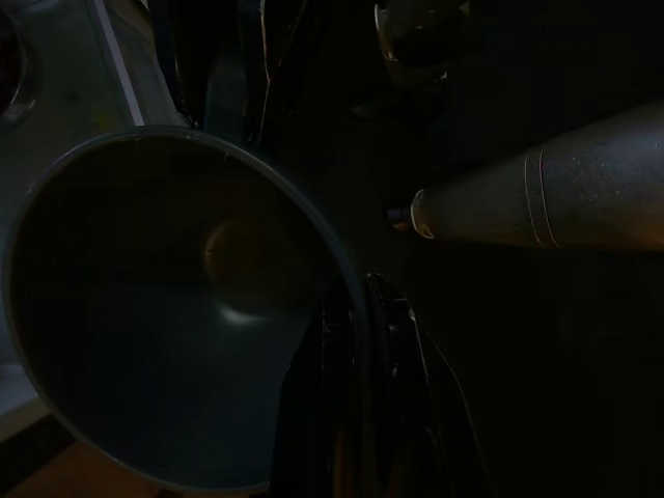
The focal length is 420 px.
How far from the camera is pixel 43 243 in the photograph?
9.0cm

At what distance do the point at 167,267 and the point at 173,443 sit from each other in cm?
5.2

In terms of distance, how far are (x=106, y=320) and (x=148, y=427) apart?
1.19 inches

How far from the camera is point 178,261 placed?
0.133 metres

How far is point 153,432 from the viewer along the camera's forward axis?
0.332 feet

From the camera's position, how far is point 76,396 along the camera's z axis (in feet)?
0.308

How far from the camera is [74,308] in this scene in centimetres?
10.2

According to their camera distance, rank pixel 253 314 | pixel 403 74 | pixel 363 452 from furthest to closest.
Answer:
1. pixel 403 74
2. pixel 253 314
3. pixel 363 452

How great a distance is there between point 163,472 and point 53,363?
0.112 feet

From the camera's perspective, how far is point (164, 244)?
4.98 inches

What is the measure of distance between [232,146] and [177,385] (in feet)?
0.249

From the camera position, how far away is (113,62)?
22.04 inches

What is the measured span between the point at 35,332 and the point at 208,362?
0.049 m

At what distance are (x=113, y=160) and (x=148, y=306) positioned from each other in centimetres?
5.6

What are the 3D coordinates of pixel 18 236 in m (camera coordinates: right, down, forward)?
(-0.063, -0.001, 0.085)

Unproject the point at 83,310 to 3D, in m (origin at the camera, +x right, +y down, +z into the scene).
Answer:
(-0.061, 0.017, 0.105)

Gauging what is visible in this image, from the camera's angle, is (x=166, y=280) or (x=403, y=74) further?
(x=403, y=74)

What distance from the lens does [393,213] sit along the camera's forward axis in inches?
31.08

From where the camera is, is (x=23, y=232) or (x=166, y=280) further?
(x=166, y=280)

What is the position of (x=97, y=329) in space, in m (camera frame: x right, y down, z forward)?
(-0.059, 0.022, 0.107)

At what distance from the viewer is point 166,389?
0.114 metres

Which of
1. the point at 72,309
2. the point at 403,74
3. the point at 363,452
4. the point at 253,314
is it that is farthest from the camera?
the point at 403,74

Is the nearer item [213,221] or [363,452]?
[363,452]
